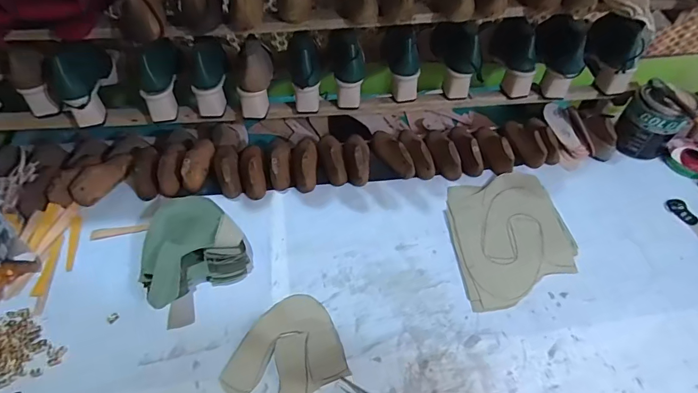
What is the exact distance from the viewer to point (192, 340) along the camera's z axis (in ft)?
2.122

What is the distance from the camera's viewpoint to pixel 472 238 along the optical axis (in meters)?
0.752

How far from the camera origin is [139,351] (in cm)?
63.5

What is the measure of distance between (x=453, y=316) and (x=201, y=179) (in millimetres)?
549

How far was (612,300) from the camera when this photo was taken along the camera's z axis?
0.691m

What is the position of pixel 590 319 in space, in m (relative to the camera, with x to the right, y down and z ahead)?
(0.398, 0.202, 0.665)

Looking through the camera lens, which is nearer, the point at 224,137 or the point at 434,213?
the point at 434,213

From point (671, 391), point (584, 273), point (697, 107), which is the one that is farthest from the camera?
point (697, 107)

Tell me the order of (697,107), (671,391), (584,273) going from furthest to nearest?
(697,107), (584,273), (671,391)

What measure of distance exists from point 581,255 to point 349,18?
0.582m

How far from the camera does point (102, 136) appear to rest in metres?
1.013

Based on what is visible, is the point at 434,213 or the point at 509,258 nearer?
the point at 509,258

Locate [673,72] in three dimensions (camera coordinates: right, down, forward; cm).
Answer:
(82.6, -31.6, 102.7)

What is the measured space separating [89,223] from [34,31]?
13.52 inches

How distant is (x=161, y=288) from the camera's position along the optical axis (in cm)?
63.6

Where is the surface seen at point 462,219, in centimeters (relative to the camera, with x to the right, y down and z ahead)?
(22.0, 4.5, 78.0)

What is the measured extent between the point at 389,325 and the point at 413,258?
0.135 m

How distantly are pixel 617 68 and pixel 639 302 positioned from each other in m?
0.442

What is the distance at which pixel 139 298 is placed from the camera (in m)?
0.687

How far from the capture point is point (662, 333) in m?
0.653

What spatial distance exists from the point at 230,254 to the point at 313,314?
17.4 cm

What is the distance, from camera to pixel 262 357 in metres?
0.630
